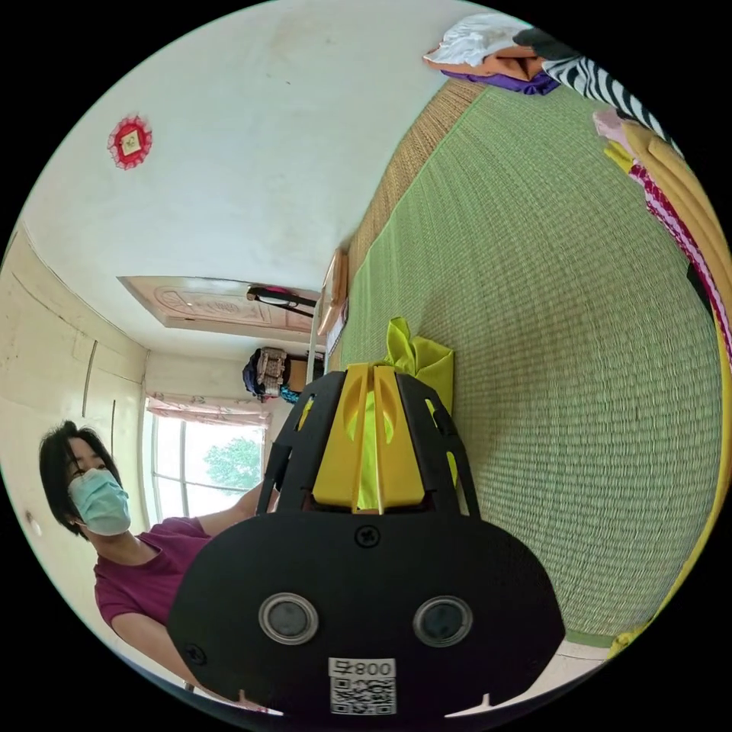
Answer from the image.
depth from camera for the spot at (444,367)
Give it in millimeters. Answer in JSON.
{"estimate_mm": 311}
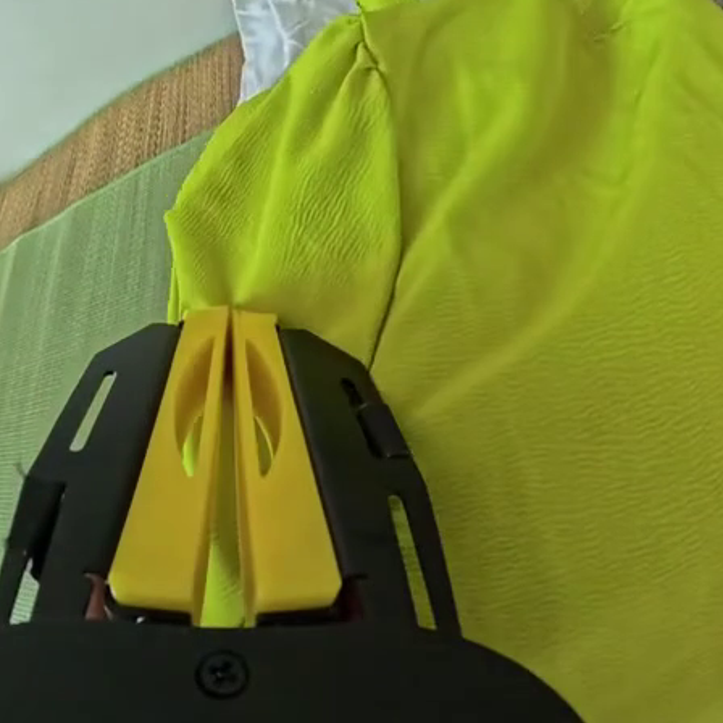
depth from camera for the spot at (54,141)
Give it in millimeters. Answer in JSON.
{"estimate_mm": 934}
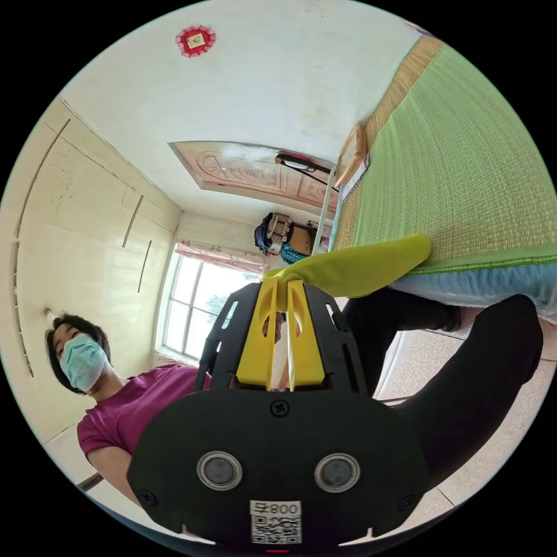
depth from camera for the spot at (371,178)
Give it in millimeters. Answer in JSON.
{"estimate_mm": 708}
